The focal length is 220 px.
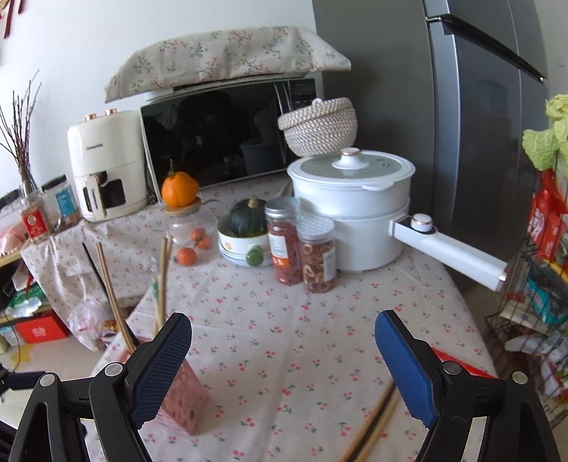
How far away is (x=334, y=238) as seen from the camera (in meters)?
0.435

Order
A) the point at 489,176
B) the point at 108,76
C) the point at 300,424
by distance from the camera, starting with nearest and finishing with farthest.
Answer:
the point at 300,424
the point at 489,176
the point at 108,76

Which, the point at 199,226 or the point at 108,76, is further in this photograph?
the point at 108,76

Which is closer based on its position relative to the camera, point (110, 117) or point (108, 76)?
point (110, 117)

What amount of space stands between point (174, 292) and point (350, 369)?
1.179ft

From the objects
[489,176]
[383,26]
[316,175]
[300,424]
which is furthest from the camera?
[489,176]

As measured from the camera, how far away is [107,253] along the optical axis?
632 millimetres

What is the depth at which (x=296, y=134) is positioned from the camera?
517 mm

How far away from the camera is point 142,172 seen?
66.5 centimetres

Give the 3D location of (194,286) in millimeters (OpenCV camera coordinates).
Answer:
(-181, 95, 496)

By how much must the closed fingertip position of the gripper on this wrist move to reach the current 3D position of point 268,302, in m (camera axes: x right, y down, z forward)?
(-0.030, 0.073, 0.315)

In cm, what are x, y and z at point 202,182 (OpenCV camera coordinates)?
(-21.4, -14.5, 64.6)

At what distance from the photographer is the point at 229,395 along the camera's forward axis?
11.48 inches

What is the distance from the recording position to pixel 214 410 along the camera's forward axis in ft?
0.886

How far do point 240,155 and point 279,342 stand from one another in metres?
0.480

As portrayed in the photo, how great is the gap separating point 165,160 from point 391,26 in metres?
0.692

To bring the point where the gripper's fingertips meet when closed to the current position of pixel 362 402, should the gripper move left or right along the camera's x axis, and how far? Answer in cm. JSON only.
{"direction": "right", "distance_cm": 9.2}

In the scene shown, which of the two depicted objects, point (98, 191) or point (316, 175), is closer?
point (316, 175)

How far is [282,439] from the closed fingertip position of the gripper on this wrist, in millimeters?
216

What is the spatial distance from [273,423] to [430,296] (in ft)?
1.062

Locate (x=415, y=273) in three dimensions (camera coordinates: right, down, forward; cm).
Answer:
(24.7, 6.6, 45.2)

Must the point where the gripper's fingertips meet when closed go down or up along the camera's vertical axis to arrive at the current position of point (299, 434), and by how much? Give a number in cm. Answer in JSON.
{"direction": "down", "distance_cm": 18.4}

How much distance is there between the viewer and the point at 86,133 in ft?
1.675

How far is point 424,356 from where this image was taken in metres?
0.075

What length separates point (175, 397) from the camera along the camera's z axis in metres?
0.222

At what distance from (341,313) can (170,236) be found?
0.385m

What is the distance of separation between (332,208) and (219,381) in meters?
0.311
